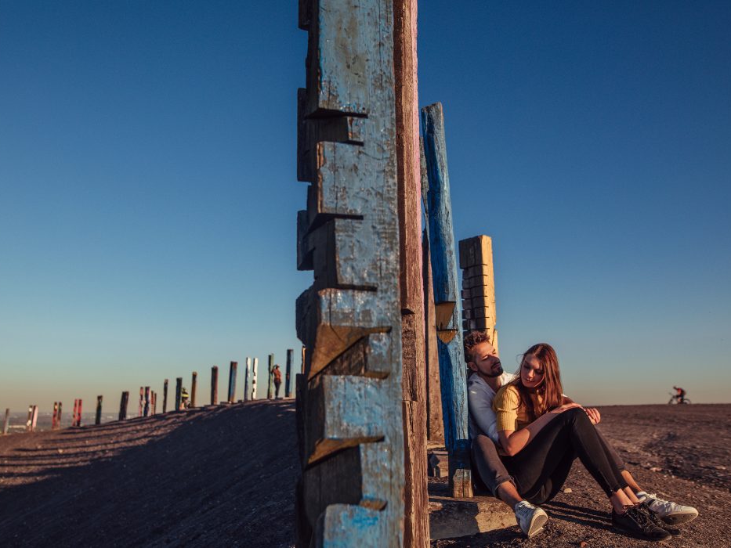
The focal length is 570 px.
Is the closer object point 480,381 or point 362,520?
point 362,520

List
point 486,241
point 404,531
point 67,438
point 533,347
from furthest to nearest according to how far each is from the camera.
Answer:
point 67,438 → point 486,241 → point 533,347 → point 404,531

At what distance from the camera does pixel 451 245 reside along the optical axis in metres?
4.96

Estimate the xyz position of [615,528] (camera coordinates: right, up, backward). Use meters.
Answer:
(1.58, -1.61, -3.64)

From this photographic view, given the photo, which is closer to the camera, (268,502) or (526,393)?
(526,393)

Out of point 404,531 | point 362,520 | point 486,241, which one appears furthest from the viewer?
point 486,241

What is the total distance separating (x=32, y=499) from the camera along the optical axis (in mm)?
12305

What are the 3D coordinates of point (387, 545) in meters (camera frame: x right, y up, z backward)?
(0.06, -0.77, -1.62)

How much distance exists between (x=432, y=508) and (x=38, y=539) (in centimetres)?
847

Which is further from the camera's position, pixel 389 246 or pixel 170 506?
pixel 170 506

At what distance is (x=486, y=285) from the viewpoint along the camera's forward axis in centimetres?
600

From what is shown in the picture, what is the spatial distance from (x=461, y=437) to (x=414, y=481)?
2.98 meters

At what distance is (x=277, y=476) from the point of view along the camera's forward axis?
7976mm

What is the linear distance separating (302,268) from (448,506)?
2.51 metres

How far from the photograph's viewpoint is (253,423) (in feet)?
43.2

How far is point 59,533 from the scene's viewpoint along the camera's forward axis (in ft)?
30.5

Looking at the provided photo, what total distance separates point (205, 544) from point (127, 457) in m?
9.45

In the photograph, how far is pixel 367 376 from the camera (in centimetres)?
172

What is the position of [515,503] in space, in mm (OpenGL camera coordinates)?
(895, -1377, -3427)

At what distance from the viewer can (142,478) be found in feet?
38.1

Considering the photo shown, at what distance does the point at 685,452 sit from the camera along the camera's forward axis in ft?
23.0

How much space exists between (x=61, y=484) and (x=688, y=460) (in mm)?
12839

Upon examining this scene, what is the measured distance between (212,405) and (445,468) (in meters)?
15.4
